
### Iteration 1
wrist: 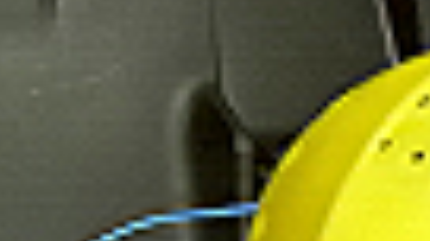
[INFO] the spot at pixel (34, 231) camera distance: 40.1 cm

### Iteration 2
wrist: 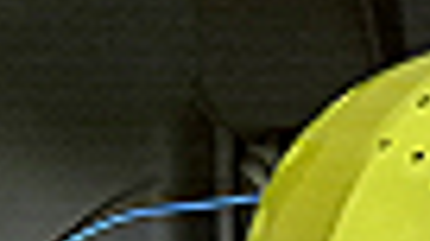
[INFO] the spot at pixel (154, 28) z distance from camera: 44.4 cm

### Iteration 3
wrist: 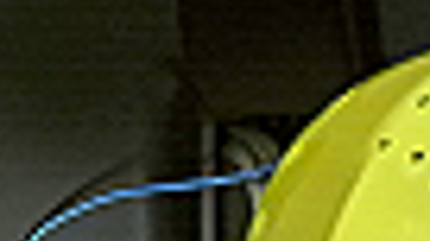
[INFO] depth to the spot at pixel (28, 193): 40.4 cm

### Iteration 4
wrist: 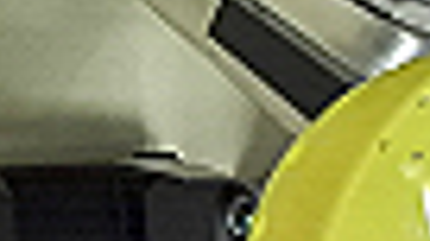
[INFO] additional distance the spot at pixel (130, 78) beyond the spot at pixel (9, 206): 46.6 cm
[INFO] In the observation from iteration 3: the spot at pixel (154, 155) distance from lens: 43.6 cm
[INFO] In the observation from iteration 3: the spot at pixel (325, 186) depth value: 14.9 cm
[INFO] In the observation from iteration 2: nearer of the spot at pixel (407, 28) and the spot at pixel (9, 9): the spot at pixel (9, 9)
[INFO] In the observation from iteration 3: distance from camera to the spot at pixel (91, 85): 42.7 cm
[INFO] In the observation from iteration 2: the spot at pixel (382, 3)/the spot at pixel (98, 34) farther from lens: the spot at pixel (382, 3)
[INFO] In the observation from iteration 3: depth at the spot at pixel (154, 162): 43.5 cm
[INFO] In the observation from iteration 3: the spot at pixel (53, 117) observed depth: 41.5 cm
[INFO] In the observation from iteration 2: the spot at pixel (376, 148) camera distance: 14.5 cm
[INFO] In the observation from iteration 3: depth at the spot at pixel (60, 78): 41.9 cm
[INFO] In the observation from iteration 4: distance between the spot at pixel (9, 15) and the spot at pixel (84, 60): 16.5 cm
